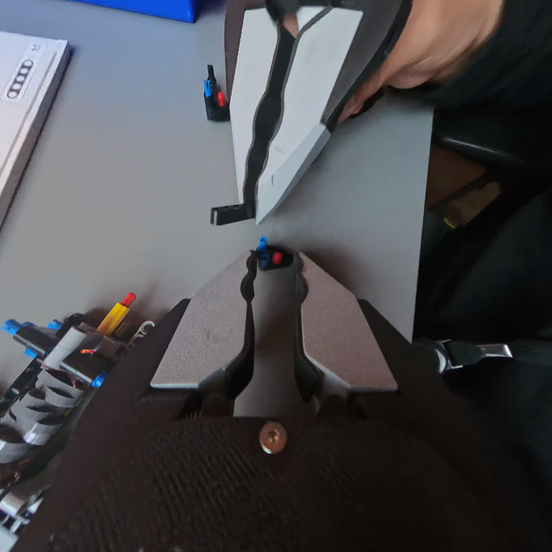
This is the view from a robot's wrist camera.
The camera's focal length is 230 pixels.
As seen in the photo, which lies farther from the camera: the spot at (x=56, y=73) or the red pin at pixel (x=278, y=257)?
My answer is the spot at (x=56, y=73).
Farther one, the spot at (x=315, y=297) or the spot at (x=323, y=387)?
Looks like the spot at (x=315, y=297).
How far off is the spot at (x=56, y=73) from the red pin at pixel (x=278, y=257) in inches?
Roughly 9.0 inches.
Guess how far the spot at (x=117, y=528) is from the lens. In inches, please.
The depth is 1.5 inches.
Depth order question: does the spot at (x=173, y=134) come after the spot at (x=504, y=342) going away from the camera? (yes/no)
Yes
How far away does the spot at (x=250, y=42) sit from the point where this was shot in inches?
Somewhere near 4.7 inches.
